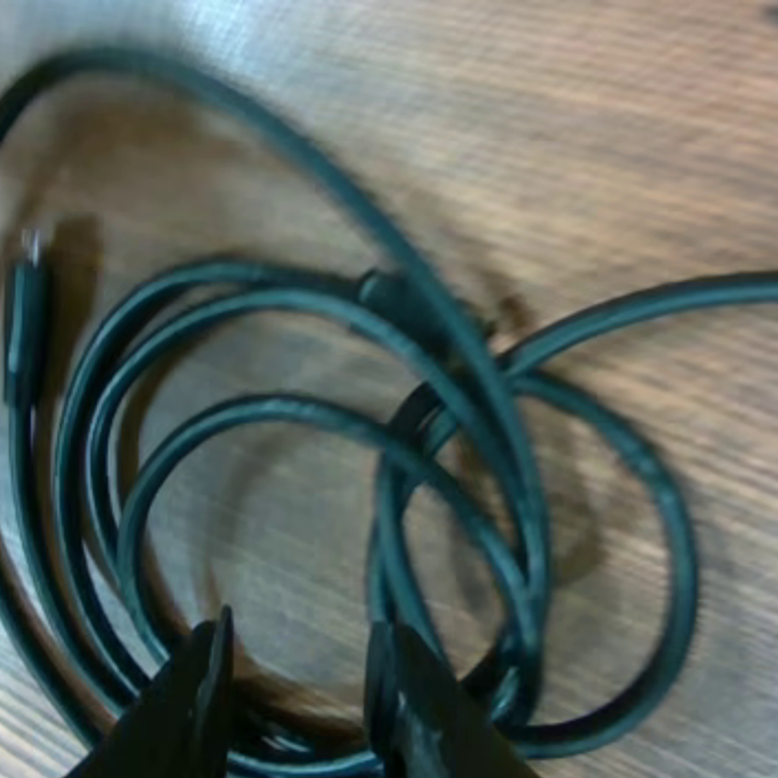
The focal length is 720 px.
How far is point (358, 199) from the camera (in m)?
0.15
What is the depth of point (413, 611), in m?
0.16
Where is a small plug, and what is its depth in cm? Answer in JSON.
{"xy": [29, 278], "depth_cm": 17.8}
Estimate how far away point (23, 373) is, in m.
0.18
